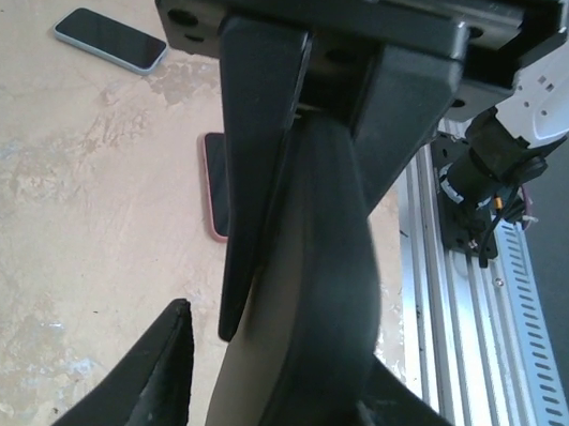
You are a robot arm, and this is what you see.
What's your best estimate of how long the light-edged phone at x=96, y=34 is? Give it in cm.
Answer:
15.4 cm
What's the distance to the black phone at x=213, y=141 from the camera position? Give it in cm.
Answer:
52.0 cm
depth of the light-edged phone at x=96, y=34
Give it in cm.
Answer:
58.8 cm
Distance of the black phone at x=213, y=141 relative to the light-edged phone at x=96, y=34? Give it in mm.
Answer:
240 mm
